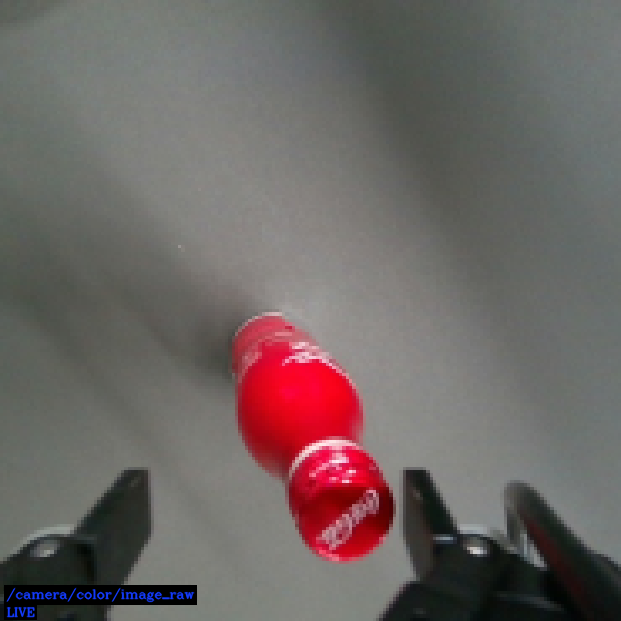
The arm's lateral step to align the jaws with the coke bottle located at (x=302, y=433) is 10 mm right.
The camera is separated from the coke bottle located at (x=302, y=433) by 154 mm.
